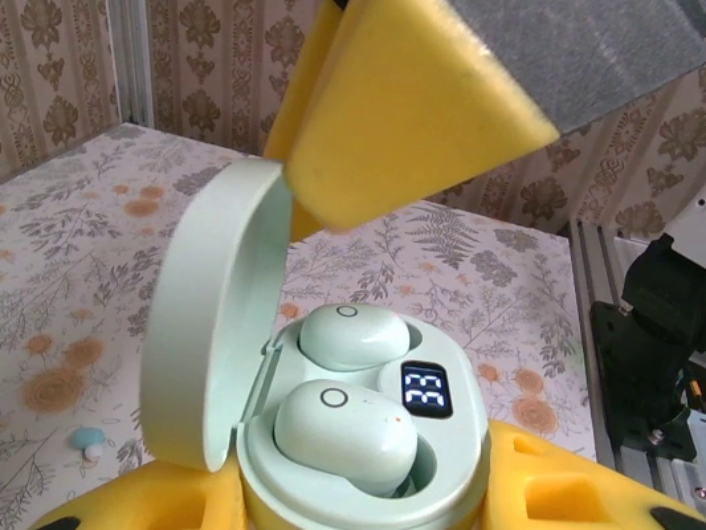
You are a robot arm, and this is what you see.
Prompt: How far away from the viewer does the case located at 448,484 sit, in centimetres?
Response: Depth: 7.0 centimetres.

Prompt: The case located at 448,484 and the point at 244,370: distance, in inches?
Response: Roughly 1.5 inches in a straight line.

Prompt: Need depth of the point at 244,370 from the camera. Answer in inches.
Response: The point at 244,370 sits about 3.4 inches away.

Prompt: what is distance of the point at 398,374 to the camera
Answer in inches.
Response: Looks like 3.6 inches.

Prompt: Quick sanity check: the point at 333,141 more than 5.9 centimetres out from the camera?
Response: Yes.

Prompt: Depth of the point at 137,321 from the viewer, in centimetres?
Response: Around 47.5 centimetres.

